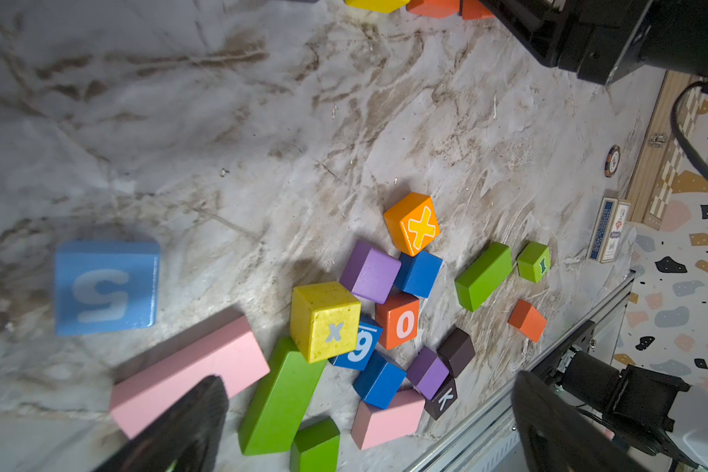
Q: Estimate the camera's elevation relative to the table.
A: 15 centimeters
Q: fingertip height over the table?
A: 9 centimeters
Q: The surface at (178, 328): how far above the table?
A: 0 centimeters
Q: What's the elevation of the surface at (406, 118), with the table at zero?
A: 0 centimeters
